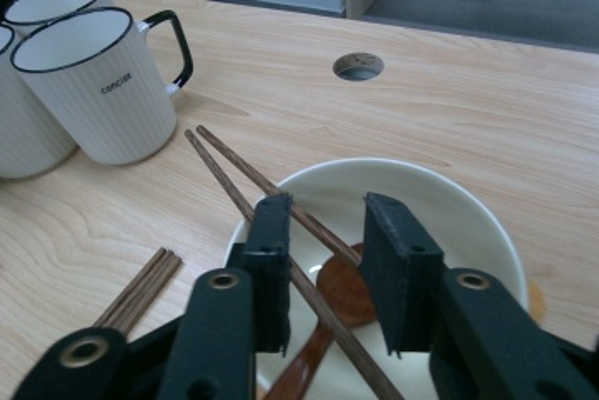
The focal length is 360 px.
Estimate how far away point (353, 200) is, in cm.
19.7
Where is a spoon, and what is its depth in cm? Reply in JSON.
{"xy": [343, 289], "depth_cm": 17.7}
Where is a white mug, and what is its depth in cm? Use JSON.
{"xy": [84, 62], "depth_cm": 23.3}
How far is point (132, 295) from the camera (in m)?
0.226
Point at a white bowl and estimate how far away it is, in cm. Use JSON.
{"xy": [328, 187], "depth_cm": 19.1}
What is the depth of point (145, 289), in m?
0.229
